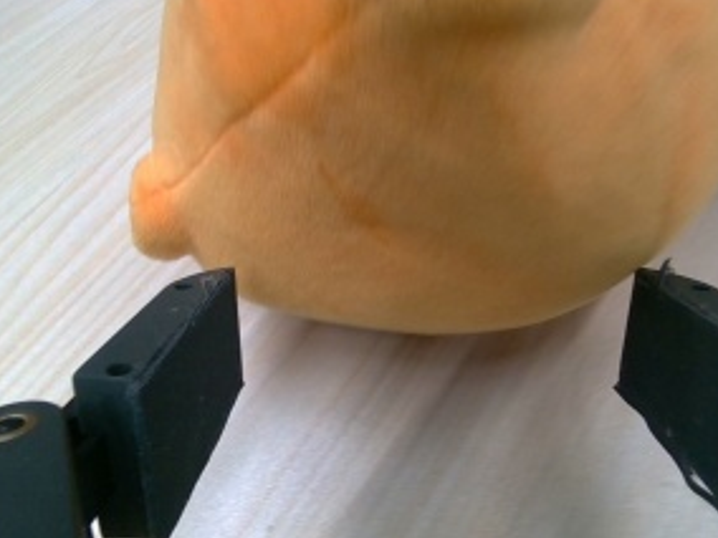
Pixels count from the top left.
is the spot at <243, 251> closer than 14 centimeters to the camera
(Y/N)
Y
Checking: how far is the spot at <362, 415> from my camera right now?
about 13.5 centimeters
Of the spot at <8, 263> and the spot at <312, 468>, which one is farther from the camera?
the spot at <8, 263>
